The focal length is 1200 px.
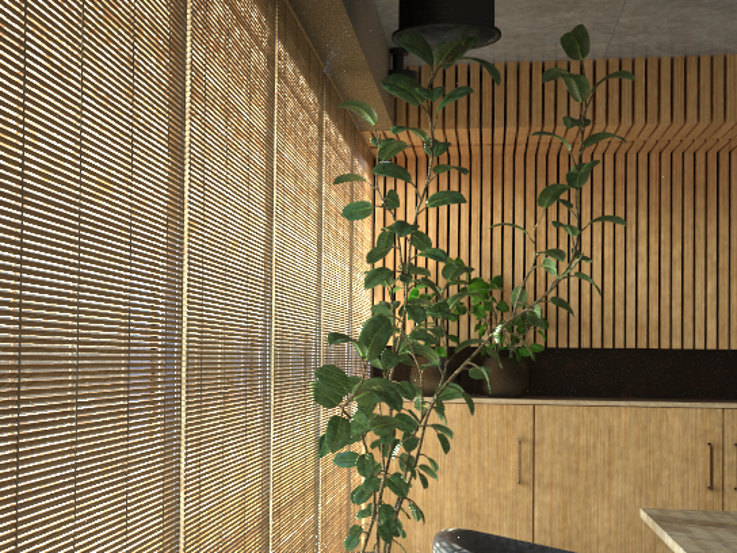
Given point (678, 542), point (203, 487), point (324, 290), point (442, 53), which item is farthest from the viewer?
point (324, 290)

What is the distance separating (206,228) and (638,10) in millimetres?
3995

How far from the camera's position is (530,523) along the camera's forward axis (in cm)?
837

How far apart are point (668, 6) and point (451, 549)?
400cm

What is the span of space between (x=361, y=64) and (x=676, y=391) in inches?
163

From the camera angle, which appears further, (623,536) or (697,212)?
(697,212)

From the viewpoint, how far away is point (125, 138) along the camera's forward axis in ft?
9.43

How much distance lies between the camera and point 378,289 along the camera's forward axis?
30.1ft

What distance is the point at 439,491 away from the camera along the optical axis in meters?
8.45

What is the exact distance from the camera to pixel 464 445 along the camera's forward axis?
845cm

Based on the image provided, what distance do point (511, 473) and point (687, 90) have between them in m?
2.78

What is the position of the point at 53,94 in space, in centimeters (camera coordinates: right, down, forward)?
(-64, -37, 241)

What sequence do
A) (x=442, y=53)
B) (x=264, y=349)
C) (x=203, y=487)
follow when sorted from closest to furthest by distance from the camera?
(x=203, y=487)
(x=264, y=349)
(x=442, y=53)

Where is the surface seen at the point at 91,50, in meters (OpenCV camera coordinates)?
(-0.61, -0.50, 2.62)

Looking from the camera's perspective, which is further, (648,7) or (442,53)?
(648,7)

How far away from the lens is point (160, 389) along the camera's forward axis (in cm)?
318

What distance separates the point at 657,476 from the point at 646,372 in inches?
41.9

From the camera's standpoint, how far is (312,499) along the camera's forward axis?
6022 mm

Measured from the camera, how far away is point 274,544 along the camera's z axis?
4.93 metres

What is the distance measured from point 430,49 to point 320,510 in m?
2.44

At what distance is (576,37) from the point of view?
253 inches

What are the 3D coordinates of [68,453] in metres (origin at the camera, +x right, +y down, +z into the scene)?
(-0.63, 0.37, 2.46)

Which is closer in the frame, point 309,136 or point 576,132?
point 309,136
